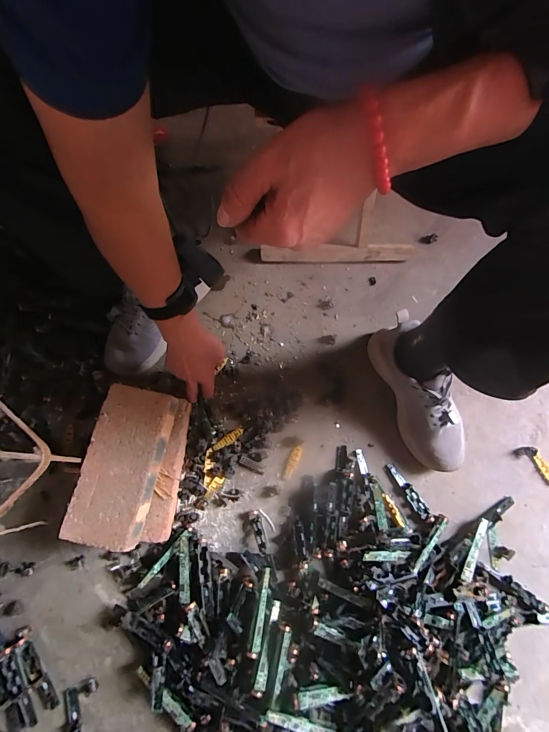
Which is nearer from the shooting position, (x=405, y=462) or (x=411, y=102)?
(x=411, y=102)

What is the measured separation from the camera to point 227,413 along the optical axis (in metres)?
0.600

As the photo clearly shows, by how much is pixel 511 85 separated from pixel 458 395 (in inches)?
20.90

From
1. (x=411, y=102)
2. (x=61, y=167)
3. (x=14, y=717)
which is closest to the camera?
(x=411, y=102)

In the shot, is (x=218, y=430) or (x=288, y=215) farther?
(x=218, y=430)

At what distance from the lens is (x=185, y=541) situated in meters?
0.516

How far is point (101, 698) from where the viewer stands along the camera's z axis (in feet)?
1.540

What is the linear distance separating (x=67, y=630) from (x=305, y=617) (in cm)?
35.5

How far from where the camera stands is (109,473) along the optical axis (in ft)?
1.604

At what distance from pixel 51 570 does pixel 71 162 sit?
1.906ft

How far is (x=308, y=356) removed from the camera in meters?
0.637

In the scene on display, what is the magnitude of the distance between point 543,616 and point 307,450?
1.347 feet

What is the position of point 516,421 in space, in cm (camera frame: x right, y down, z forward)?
(43.1, 9.9, 59.7)

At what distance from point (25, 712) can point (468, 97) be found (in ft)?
2.617

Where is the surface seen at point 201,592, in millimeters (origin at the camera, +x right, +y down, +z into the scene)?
(-107, 334, 493)

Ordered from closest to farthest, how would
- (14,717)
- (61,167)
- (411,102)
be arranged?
1. (411,102)
2. (61,167)
3. (14,717)

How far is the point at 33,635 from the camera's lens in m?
0.497

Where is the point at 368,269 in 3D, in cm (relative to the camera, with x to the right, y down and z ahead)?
(19.3, -19.8, 68.9)

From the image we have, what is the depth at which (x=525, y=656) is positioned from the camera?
1.600ft

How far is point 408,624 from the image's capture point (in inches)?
17.87

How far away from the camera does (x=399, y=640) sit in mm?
446

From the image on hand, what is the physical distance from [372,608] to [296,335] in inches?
17.64

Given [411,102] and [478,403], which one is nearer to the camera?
[411,102]
